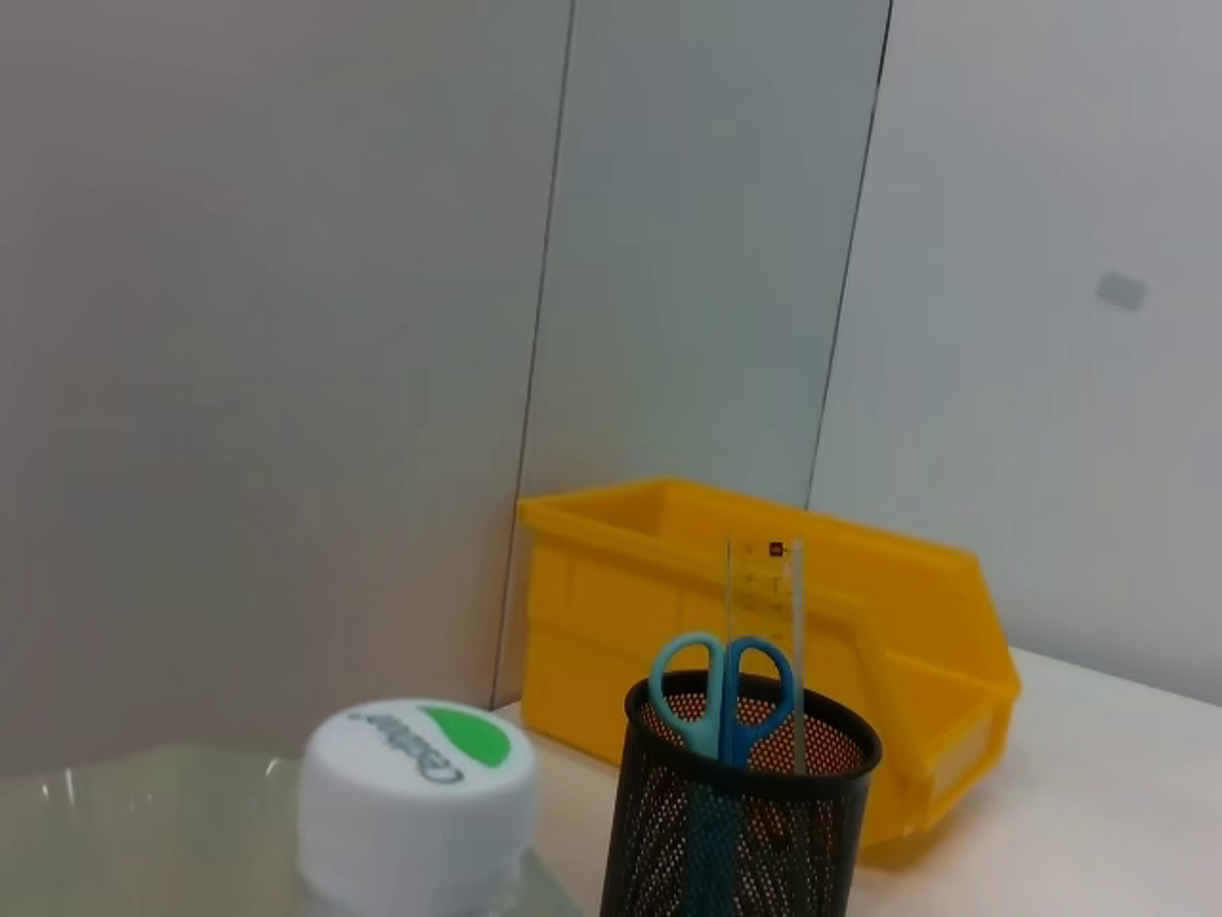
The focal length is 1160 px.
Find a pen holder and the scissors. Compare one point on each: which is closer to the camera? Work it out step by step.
Pen holder: at (715, 839), depth ~ 34.6 cm
Scissors: at (718, 736), depth ~ 39.3 cm
Depths: 34.6 < 39.3
Closer to the camera: pen holder
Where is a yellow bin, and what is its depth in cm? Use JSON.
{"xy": [905, 640], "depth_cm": 59.9}
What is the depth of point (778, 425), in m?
0.866
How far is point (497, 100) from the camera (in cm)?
52.4
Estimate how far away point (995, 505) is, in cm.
87.6
